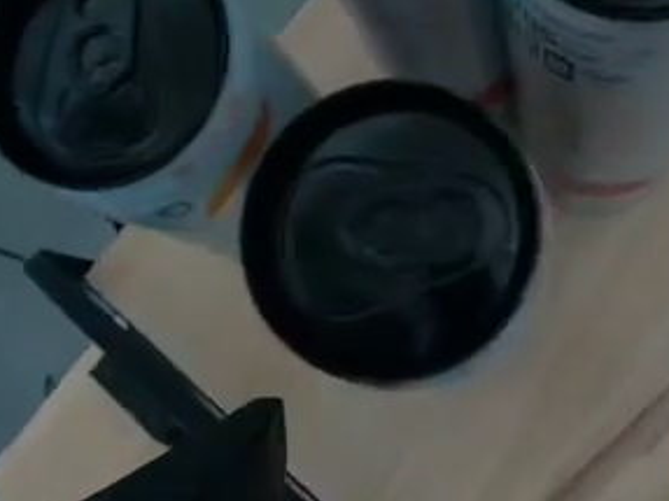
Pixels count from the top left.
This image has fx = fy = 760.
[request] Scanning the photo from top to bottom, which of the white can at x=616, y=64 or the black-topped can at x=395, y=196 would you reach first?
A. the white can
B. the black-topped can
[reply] A
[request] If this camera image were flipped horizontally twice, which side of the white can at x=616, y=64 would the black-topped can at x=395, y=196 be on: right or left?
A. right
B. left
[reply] B
